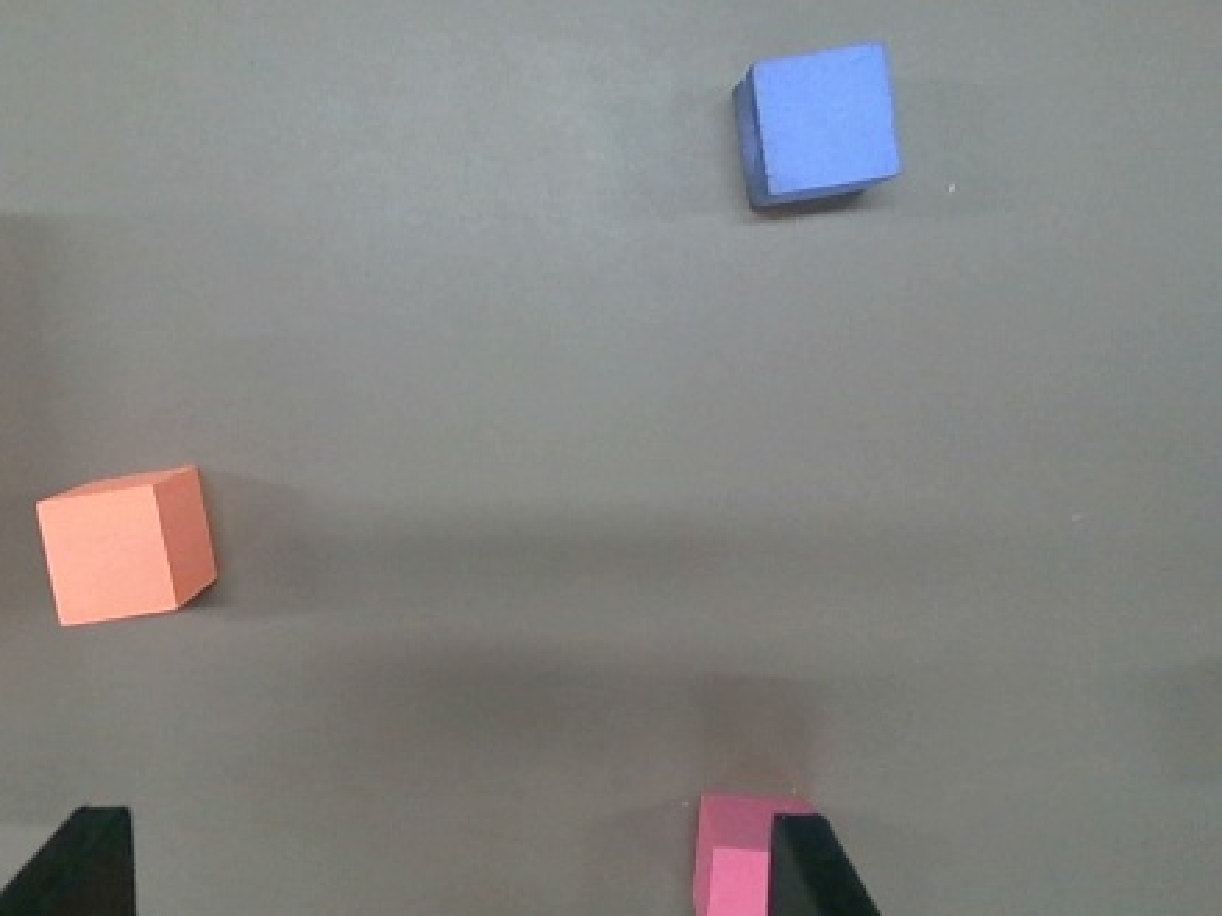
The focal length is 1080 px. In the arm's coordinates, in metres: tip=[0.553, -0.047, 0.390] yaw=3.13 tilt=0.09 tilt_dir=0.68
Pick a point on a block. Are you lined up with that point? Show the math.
Block: at (129, 541)
Spot straight below the gripper: (556, 438)
Offset right in the image: about -0.203 m
Offset up in the image: about -0.036 m
Image right, in the arm's axes = (cos(yaw), sin(yaw)) = (cos(3.13), sin(3.13)) = (-1.000, 0.012)
Image up, in the arm's axes = (-sin(yaw), cos(yaw)) = (-0.012, -1.000)
Move = offset right * image right + offset up * image up = -0.203 * (-1.000, 0.012) + (-0.036) * (-0.012, -1.000) = (0.203, 0.034) m
Target = tip + move = (0.553, -0.047) + (0.203, 0.034) = (0.756, -0.013) m
Distance to move = sqrt(0.203^2 + 0.034^2) = 0.206 m
Lined up (within 0.02 m)? 0.206 >= 0.02, so no
